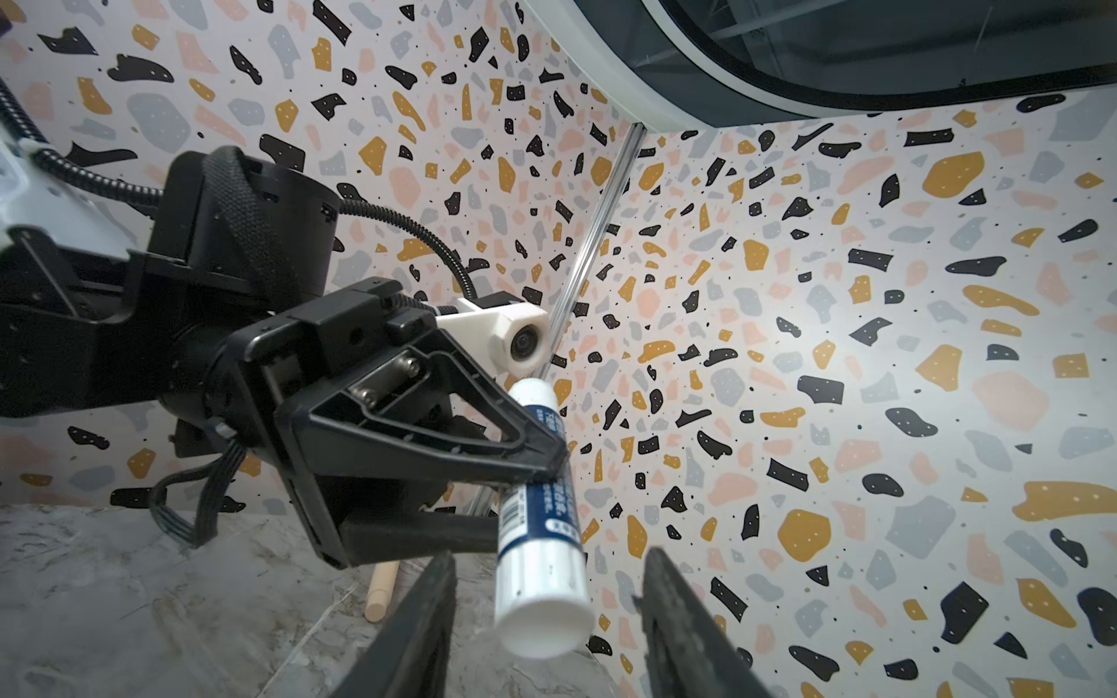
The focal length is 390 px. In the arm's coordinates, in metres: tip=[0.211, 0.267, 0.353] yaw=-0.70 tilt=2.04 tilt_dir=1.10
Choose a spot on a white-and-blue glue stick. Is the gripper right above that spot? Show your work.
White-and-blue glue stick: at (538, 543)
Where the gripper would land: (537, 588)
Gap right in the image ≈ -0.002 m
Gap up in the image ≈ 0.009 m
Image right, in the arm's axes = (cos(yaw), sin(yaw)) = (cos(-0.70), sin(-0.70)) = (0.765, -0.644)
Image up, in the arm's axes = (-sin(yaw), cos(yaw)) = (0.644, 0.765)
Move = gap right × image right + gap up × image up = -0.002 × (0.765, -0.644) + 0.009 × (0.644, 0.765) = (0.004, 0.008) m
Target = tip + move = (0.211, 0.267) + (0.004, 0.008) = (0.215, 0.275) m
Distance to move = √(0.004² + 0.008²) = 0.009 m
Lined up (within 0.02 m)? 0.009 < 0.02, so yes
